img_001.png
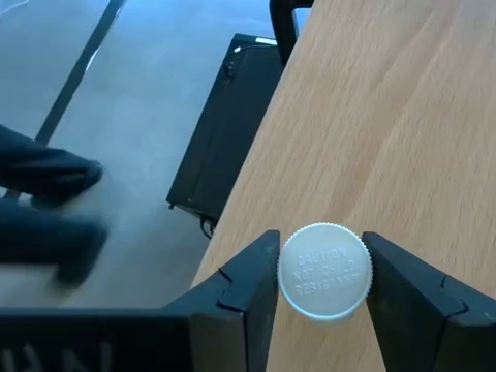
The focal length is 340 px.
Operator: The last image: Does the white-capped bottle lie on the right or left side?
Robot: Right.
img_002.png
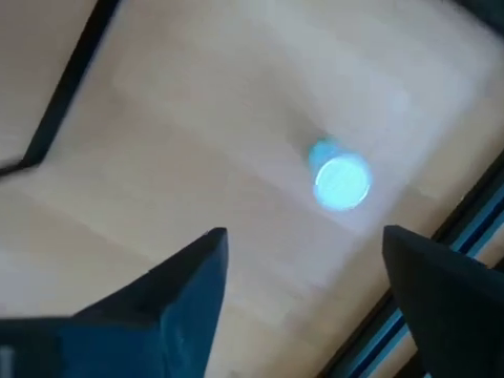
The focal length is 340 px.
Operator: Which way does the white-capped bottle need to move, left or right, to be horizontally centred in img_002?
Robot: Left.
